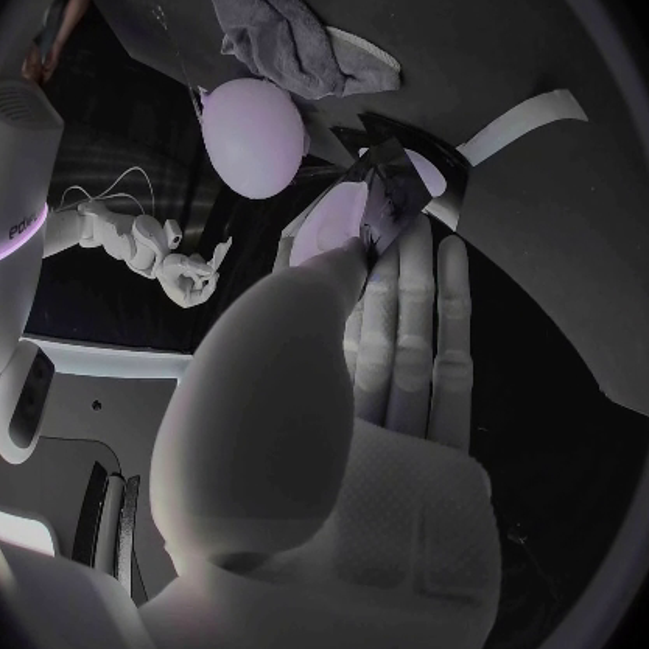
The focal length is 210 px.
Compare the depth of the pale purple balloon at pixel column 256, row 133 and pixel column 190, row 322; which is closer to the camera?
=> the pale purple balloon at pixel column 256, row 133
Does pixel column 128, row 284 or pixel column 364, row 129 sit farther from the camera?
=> pixel column 128, row 284
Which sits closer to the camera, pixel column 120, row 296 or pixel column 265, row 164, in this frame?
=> pixel column 265, row 164
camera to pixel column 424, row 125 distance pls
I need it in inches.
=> 6.0 inches
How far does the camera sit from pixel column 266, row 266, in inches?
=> 41.6 inches
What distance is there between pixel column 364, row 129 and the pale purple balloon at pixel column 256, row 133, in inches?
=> 5.9 inches
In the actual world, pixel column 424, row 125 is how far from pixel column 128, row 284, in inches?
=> 65.3 inches
